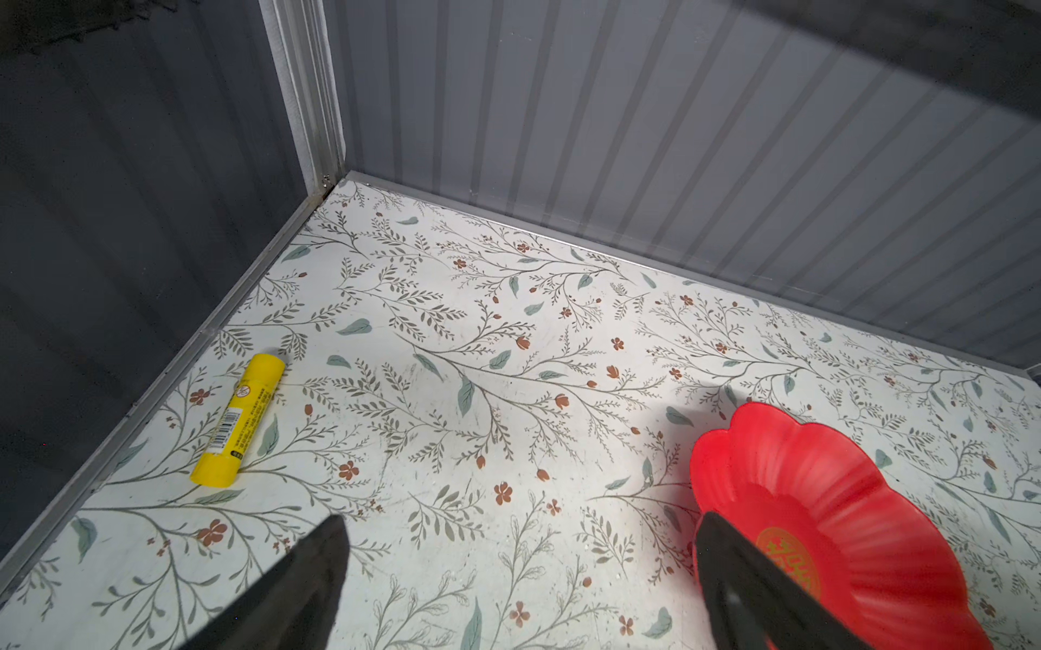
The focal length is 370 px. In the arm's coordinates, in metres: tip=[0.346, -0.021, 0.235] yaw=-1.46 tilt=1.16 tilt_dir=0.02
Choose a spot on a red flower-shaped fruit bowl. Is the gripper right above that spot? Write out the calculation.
Red flower-shaped fruit bowl: at (786, 477)
Spot straight below the gripper: (455, 608)
Error right in the image ≈ 0.320 m
Error up in the image ≈ 0.100 m
Image right, in the arm's axes = (cos(yaw), sin(yaw)) = (cos(-1.46), sin(-1.46)) = (0.111, -0.994)
Image up, in the arm's axes = (-sin(yaw), cos(yaw)) = (0.994, 0.111)
Move = error right * image right + error up * image up = 0.320 * (0.111, -0.994) + 0.100 * (0.994, 0.111) = (0.135, -0.307) m
New position = tip + move = (0.346, -0.021) + (0.135, -0.307) = (0.481, -0.328) m
Distance to move = sqrt(0.135^2 + (-0.307)^2) = 0.335 m
Lined up (within 0.02 m)? 0.335 >= 0.02, so no
